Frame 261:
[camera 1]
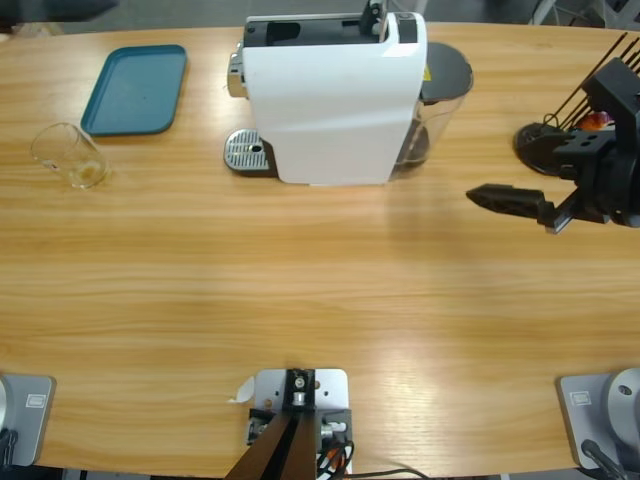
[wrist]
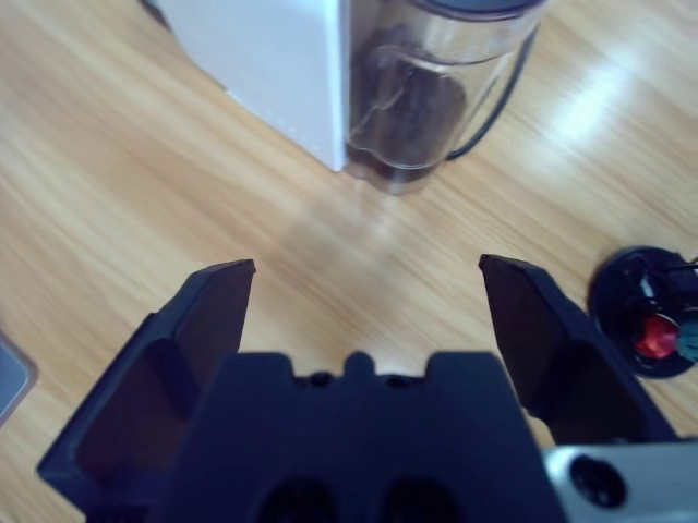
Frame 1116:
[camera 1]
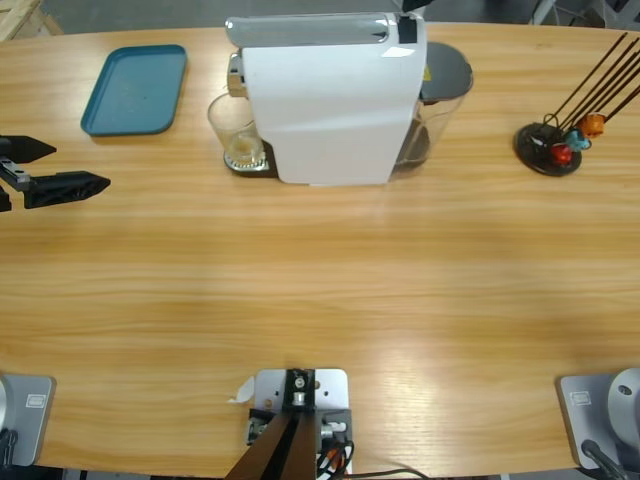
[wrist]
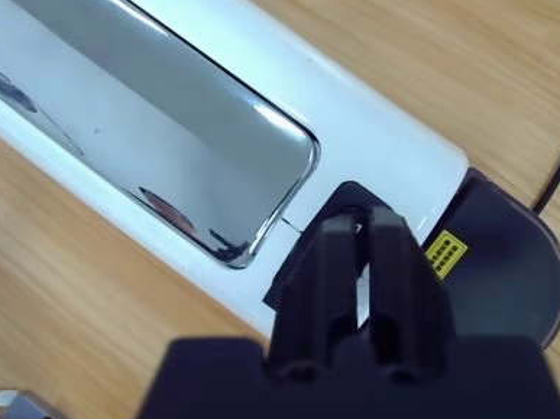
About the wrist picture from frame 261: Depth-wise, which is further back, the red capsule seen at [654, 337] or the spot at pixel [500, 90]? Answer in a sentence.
The spot at pixel [500, 90] is more distant.
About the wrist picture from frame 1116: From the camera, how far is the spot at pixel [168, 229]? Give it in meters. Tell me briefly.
Around 0.146 m.
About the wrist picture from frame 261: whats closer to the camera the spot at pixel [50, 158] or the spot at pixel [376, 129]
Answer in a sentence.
The nearer one is the spot at pixel [376, 129].
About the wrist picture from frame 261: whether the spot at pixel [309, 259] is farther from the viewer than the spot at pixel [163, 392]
yes
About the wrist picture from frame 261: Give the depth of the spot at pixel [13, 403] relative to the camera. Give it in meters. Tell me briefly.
0.232 m, roughly.
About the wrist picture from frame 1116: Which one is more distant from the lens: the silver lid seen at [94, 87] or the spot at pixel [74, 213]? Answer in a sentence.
I'd go with the spot at pixel [74, 213].
